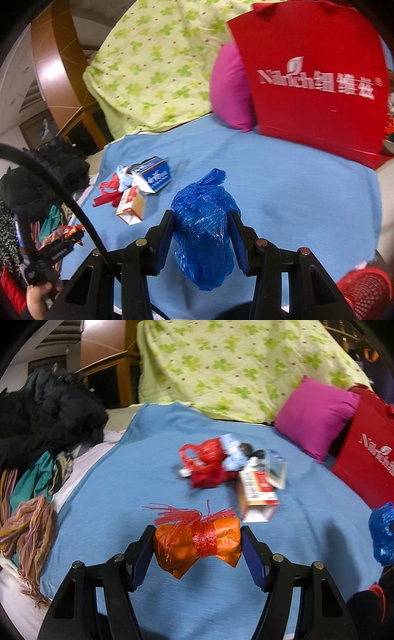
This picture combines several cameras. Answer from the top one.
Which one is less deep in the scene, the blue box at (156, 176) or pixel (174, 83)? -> Looks like the blue box at (156, 176).
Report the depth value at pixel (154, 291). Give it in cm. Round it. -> I'd say 18 cm.
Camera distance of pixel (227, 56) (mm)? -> I'd say 408 mm.
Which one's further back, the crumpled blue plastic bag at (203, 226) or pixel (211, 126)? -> Pixel (211, 126) lies farther out.
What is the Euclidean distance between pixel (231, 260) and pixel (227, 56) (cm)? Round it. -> Approximately 57 cm.
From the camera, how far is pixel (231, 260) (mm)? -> Its depth is about 111 mm.
